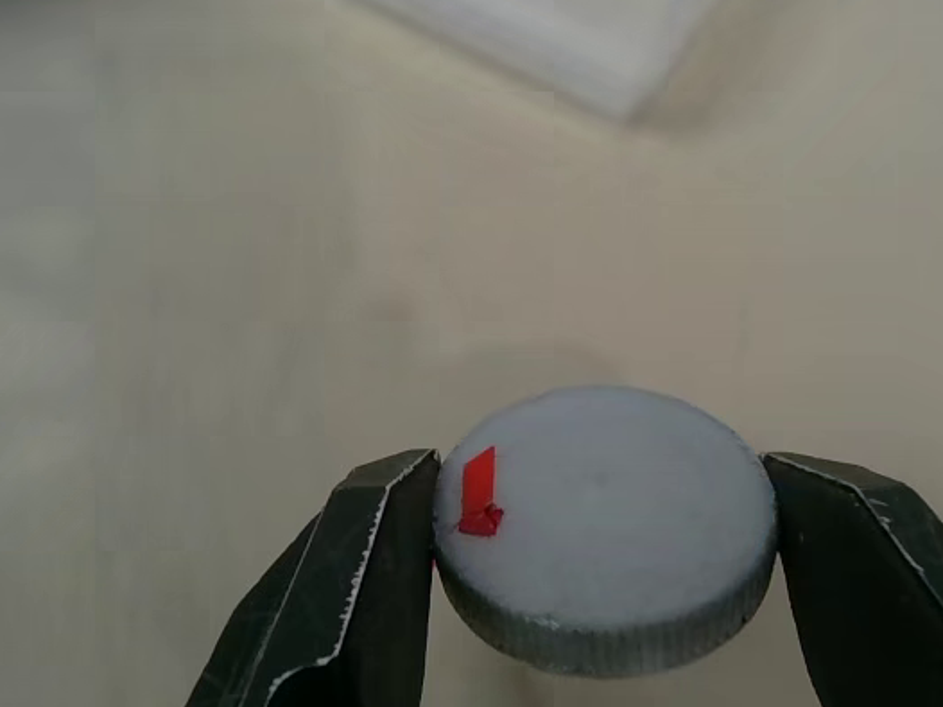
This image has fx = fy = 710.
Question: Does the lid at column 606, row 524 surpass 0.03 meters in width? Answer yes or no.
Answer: Yes

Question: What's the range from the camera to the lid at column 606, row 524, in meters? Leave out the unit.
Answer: 0.084

